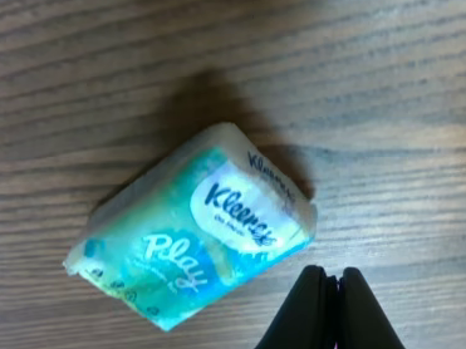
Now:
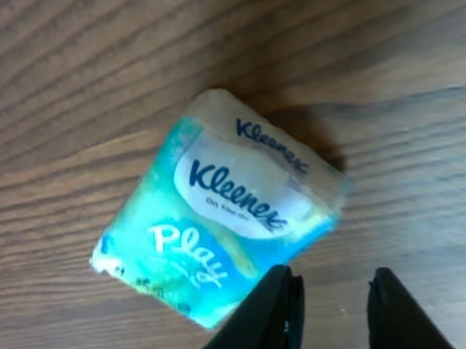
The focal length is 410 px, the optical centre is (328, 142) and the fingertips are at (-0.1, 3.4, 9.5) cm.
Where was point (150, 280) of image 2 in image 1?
[124, 284]
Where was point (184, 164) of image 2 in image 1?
[205, 185]
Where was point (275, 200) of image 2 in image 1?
[272, 221]
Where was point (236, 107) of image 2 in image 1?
[244, 140]
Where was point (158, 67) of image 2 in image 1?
[172, 94]
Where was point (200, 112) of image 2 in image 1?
[223, 142]
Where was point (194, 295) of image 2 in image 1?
[166, 300]
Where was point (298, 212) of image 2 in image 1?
[287, 233]
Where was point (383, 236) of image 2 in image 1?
[327, 256]
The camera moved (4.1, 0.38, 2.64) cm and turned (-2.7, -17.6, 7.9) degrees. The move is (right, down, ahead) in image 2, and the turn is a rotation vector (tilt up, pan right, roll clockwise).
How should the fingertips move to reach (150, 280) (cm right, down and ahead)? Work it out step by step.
Same point in image 1: (124, 284)
Lens distortion: small
Without the rotation = (124, 284) rotated by (2.7, 17.6, -7.9) degrees = (283, 267)
Disparity in x = 283 − 150 = 133 px
Pixels from centre = 283 − 328 = -45 px
Depth = (focal length × move right − pixels from centre × move ahead) / disparity = (410 × 4.1 − (-45) × 2.64) / 133 = (1681 − (-118.8)) / 133 = 1799.8 / 133 = 13.5 cm
Right of the camera = (x − centre x) × depth / focal length = (150 − 328) × 13.5 / 410 = -5.9 cm
Down from the camera = (y − centre y) × depth / focal length = (280 − 142) × 13.5 / 410 = 4.5 cm
Offset = (right, down, depth) − fingertips = (-5.9, 4.5, 13.5) − (-0.1, 3.4, 9.5) = (-5.8, 1.1, 4.0) cm
Between the fingers? no
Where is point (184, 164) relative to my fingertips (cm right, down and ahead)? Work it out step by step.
Same point in image 1: (205, 185)
Lens distortion: small
Without the rotation = (205, 185) rotated by (2.7, 17.6, -7.9) degrees = (340, 171)
Disparity in x = 340 − 184 = 156 px
Pixels from centre = 340 − 328 = 12 px
Depth = (focal length × move right − pixels from centre × move ahead) / disparity = (410 × 4.1 − 12 × 2.64) / 156 = (1681 − 31.68) / 156 = 1649.32 / 156 = 10.6 cm
Right of the camera = (x − centre x) × depth / focal length = (184 − 328) × 10.6 / 410 = -3.7 cm
Down from the camera = (y − centre y) × depth / focal length = (164 − 142) × 10.6 / 410 = 0.6 cm
Offset = (right, down, depth) − fingertips = (-3.7, 0.6, 10.6) − (-0.1, 3.4, 9.5) = (-3.6, -2.8, 1.1) cm
Between the fingers? no
